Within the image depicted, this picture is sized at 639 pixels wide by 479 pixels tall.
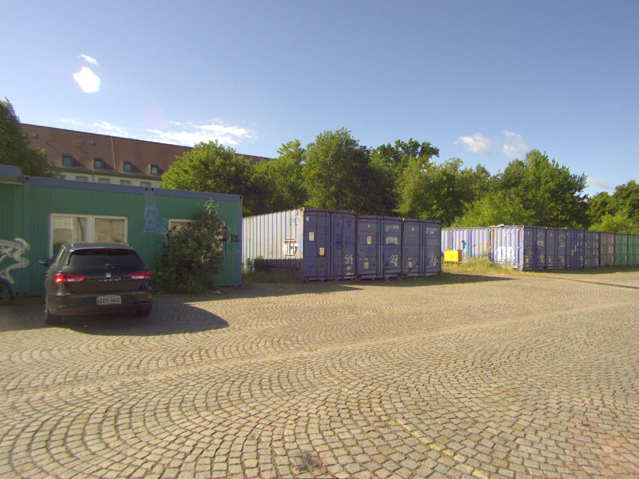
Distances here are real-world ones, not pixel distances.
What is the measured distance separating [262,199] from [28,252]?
27.7 metres

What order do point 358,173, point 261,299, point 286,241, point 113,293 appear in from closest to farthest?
point 113,293
point 261,299
point 286,241
point 358,173

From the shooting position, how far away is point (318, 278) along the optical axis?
14.9 meters

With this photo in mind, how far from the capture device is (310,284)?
44.5ft

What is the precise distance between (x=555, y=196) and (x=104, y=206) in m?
66.0

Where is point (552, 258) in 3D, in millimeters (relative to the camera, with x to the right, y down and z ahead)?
(14672, 1125, 24596)

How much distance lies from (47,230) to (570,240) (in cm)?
2838

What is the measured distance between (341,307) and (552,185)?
63.2 metres

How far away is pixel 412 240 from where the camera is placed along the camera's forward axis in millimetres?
17673

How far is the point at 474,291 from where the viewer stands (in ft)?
41.3

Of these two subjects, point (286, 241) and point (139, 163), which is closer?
point (286, 241)

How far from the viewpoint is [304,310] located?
28.5 feet

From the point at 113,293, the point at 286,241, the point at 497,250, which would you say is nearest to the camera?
the point at 113,293

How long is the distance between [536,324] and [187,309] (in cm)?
720

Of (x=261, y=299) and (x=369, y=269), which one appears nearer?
(x=261, y=299)

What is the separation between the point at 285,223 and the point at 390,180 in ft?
100

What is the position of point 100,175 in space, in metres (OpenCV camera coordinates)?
(-33.69, -9.52, 60.83)

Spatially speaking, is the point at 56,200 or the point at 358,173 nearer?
the point at 56,200

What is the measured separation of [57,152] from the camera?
6041 centimetres

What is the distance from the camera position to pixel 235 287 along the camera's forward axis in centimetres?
1241

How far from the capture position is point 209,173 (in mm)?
31381

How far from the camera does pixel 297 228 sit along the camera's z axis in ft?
48.1

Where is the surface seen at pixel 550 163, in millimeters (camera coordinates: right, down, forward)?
(37502, -11769, 63554)
